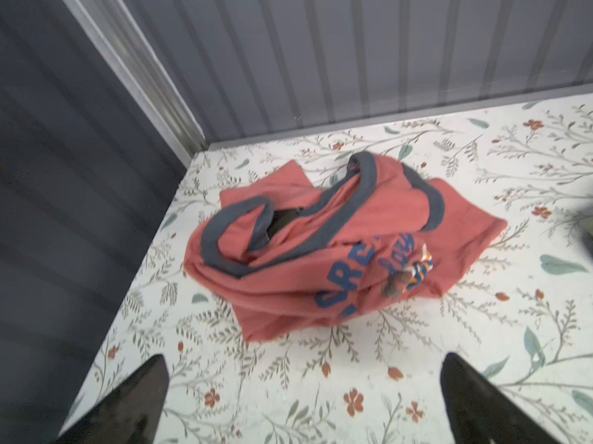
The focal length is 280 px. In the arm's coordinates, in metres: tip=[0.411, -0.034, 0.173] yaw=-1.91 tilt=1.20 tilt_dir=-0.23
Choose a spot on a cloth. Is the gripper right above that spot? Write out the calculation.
Cloth: at (292, 274)
Where the gripper would land: (355, 425)
Offset right in the image ≈ -0.032 m
Offset up in the image ≈ 0.091 m
Image right, in the arm's axes = (cos(yaw), sin(yaw)) = (cos(-1.91), sin(-1.91)) = (-0.333, -0.943)
Image up, in the arm's axes = (-sin(yaw), cos(yaw)) = (0.943, -0.333)
Move = offset right × image right + offset up × image up = -0.032 × (-0.333, -0.943) + 0.091 × (0.943, -0.333) = (0.096, 0.000) m
Goal = tip + move = (0.411, -0.034) + (0.096, 0.000) = (0.507, -0.034) m
Length of the move = √(0.096² + 0.000²) = 0.096 m
Lined up (within 0.02 m)? 0.096 ≥ 0.02, so no
